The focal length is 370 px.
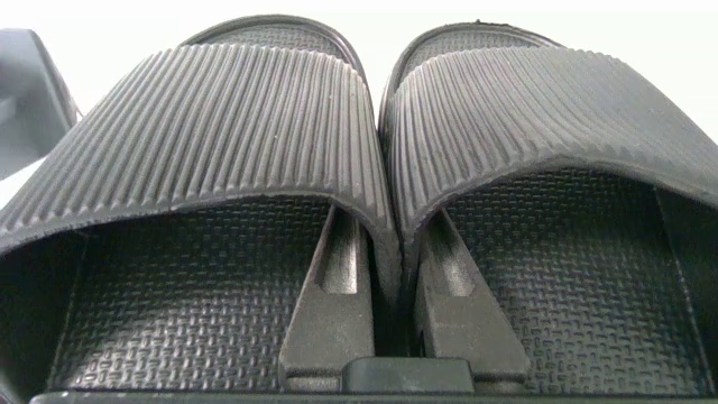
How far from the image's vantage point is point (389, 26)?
0.402m

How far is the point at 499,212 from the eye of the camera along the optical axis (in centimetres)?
10.4

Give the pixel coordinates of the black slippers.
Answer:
(258,134)
